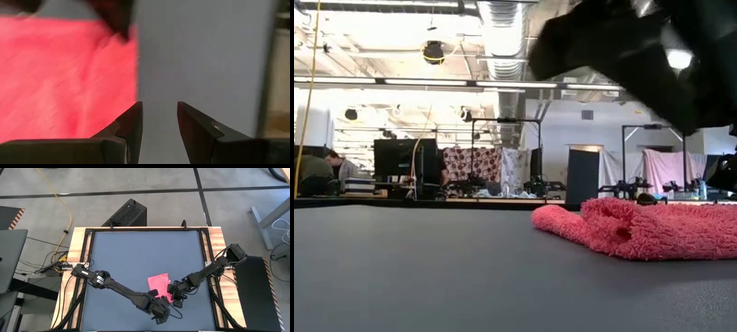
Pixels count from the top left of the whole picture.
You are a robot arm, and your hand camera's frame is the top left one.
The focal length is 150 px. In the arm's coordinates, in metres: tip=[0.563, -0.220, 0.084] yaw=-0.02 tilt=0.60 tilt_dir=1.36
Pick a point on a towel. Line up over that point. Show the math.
Towel: at (68, 78)
Where the gripper would land: (147, 113)
Offset right in the image: about -0.096 m
Offset up in the image: about 0.041 m
Image right, in the arm's axes = (cos(yaw), sin(yaw)) = (cos(-0.02), sin(-0.02)) = (1.000, -0.020)
Image up, in the arm's axes = (-sin(yaw), cos(yaw)) = (0.020, 1.000)
Move = offset right * image right + offset up * image up = -0.096 * (1.000, -0.020) + 0.041 * (0.020, 1.000) = (-0.095, 0.043) m
New position = tip + move = (0.563, -0.220) + (-0.095, 0.043) = (0.468, -0.177) m
Distance to move = sqrt((-0.095)^2 + 0.043^2) = 0.104 m
Lined up before the move (within 0.02 m)? 0.104 >= 0.02, so no
